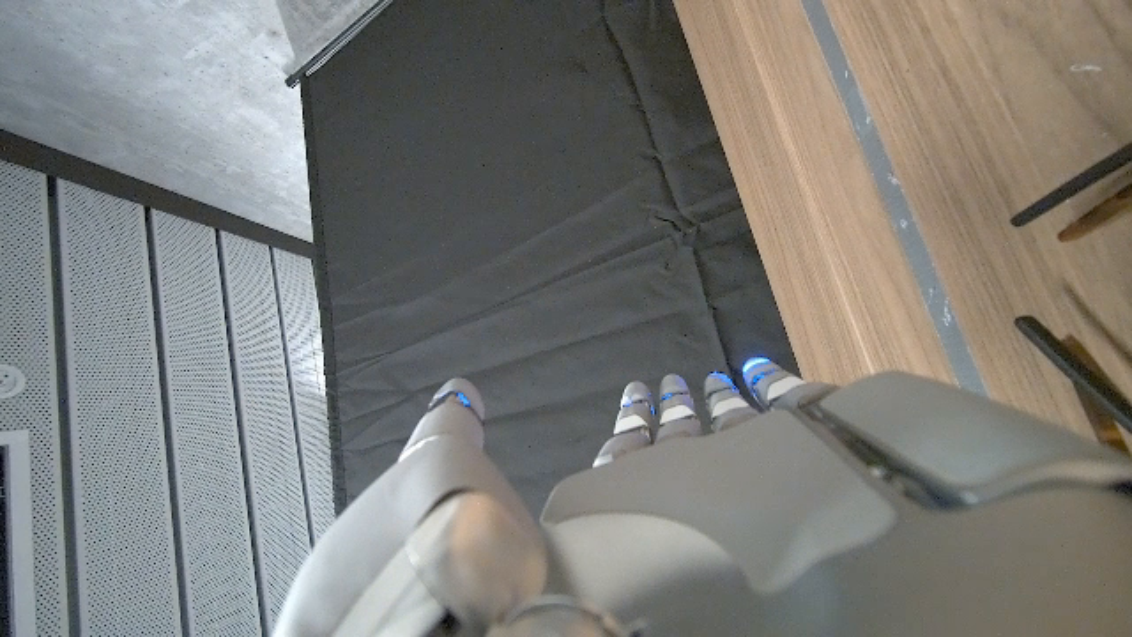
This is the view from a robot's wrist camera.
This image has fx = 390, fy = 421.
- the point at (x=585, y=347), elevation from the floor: 10.3 inches.
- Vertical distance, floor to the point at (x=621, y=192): 5.4 inches.
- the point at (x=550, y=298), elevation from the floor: 11.8 inches.
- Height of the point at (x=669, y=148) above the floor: 1.9 inches.
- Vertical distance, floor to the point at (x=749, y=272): 0.0 inches.
